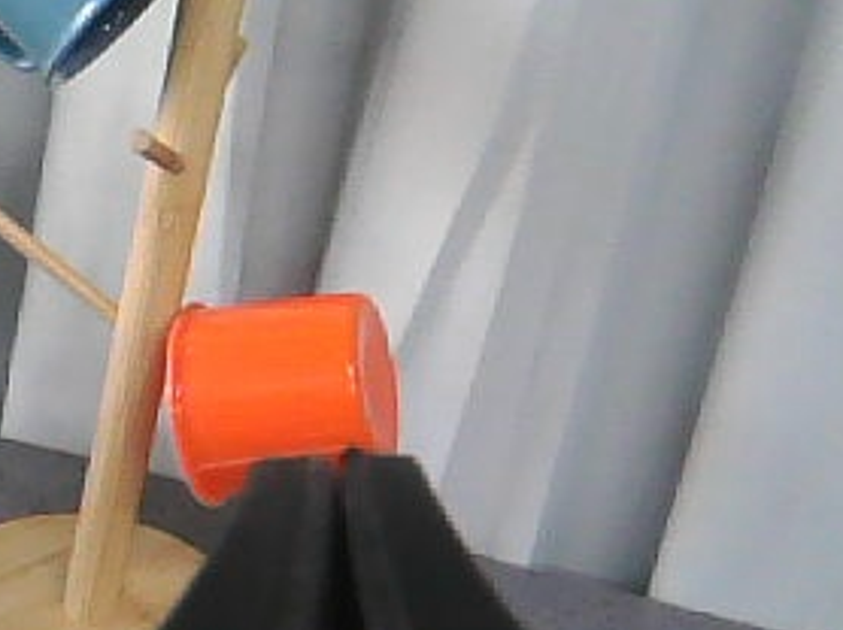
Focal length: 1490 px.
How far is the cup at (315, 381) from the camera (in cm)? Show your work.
Real size ≈ 8.2 cm
Edge pixels: (173, 412), (393, 365)
Size in pixels = √((393 - 173)² + (412 - 365)²) = 225 px
Distance from the camera = focal length × real size / size in pixels = 1490 × 8.2 / 225 = 54.3 cm
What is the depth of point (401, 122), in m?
0.632
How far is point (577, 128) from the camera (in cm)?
61.9
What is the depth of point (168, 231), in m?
0.521
